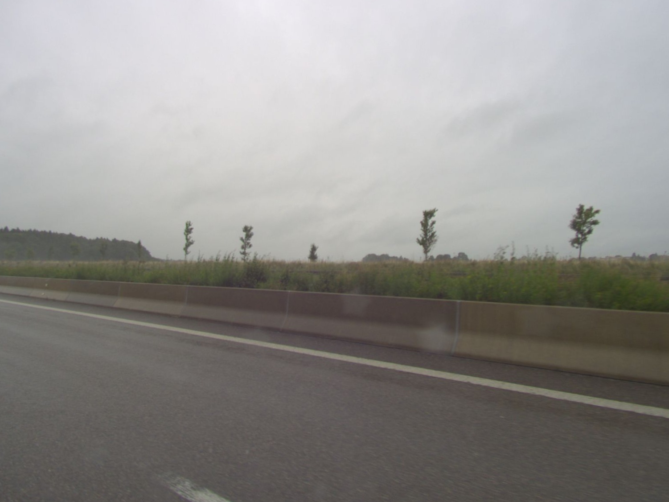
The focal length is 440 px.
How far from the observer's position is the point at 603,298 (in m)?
6.26

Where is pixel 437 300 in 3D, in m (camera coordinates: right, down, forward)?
(1.63, 0.77, 7.25)

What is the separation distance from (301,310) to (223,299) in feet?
8.04

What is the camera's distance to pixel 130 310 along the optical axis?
12219 mm

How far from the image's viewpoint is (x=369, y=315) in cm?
786

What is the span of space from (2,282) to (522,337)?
22.2 metres

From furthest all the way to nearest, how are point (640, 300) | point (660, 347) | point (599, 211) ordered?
point (599, 211) > point (640, 300) > point (660, 347)

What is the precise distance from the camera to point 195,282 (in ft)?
37.8

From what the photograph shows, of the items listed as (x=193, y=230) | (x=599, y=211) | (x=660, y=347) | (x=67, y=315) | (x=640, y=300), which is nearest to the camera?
(x=660, y=347)

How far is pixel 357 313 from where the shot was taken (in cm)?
795

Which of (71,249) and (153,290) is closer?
(153,290)

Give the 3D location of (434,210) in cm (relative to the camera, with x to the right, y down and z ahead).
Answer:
(750, -295, 3447)

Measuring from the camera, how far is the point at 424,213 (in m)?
34.3

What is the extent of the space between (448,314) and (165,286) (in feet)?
25.5

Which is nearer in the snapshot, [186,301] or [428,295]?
[428,295]

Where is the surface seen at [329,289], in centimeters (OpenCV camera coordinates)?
(-12, 77, 924)

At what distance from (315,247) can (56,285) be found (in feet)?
87.1

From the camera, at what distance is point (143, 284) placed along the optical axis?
1306 cm

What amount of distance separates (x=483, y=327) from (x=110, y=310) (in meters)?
10.8

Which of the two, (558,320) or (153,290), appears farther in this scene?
(153,290)

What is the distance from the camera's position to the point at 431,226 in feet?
113

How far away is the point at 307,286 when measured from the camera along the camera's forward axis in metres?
9.67

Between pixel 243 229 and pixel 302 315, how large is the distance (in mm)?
38510
